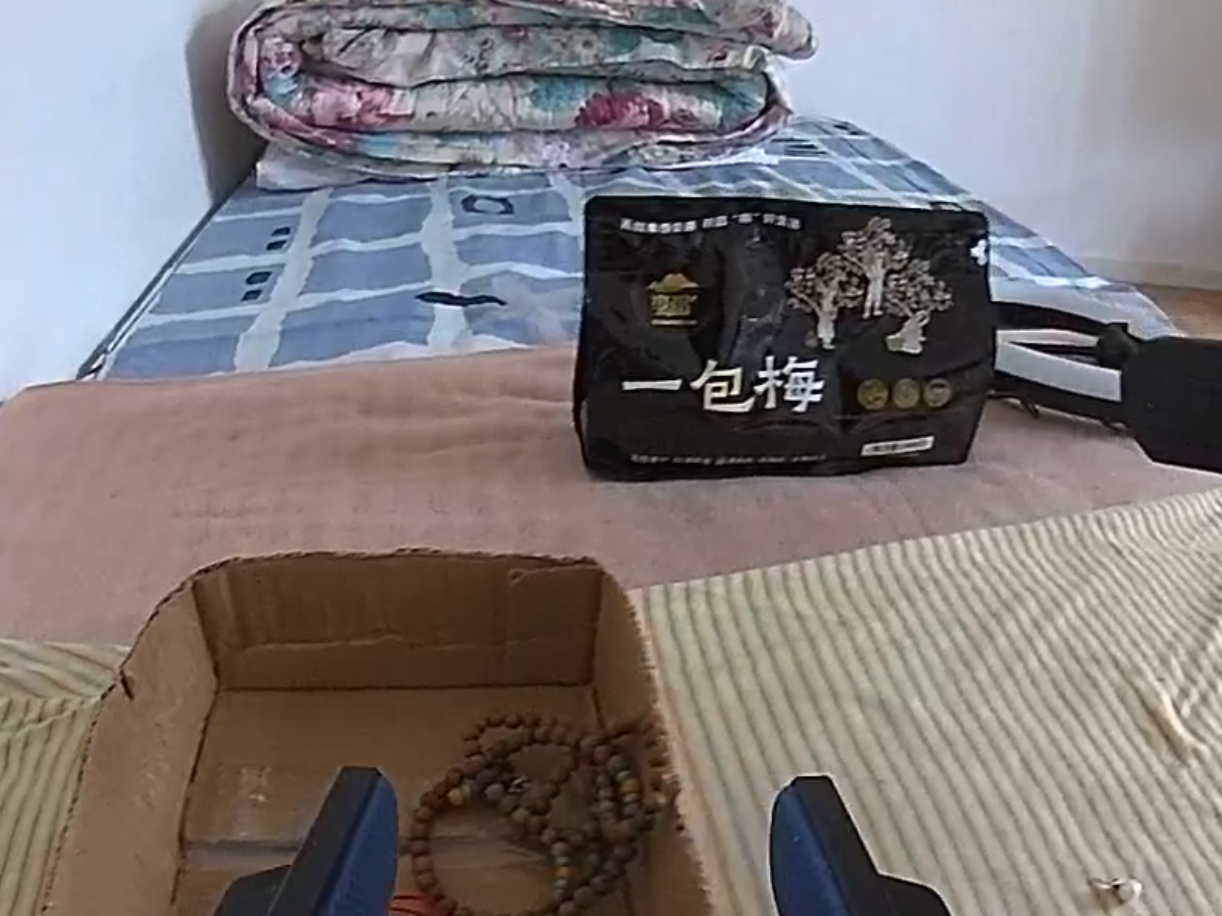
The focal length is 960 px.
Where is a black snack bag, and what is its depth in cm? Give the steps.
Position in the image: (749, 333)
Edge pixels: (783, 472), (785, 199)
Span in pixels = sqrt((785 - 783)^2 + (472 - 199)^2) = 273 px
True span: about 14.9 cm
Distance = focal length * true span / span in pixels = 960 * 14.9 / 273 = 52.4 cm
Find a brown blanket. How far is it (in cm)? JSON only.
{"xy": [93, 494], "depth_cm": 49.7}
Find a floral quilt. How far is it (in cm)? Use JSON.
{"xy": [482, 45], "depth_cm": 105.8}
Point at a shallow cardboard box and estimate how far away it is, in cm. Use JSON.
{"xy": [283, 669], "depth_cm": 36.3}
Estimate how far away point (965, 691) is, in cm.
37.9
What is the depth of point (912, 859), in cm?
30.9
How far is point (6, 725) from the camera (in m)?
0.346
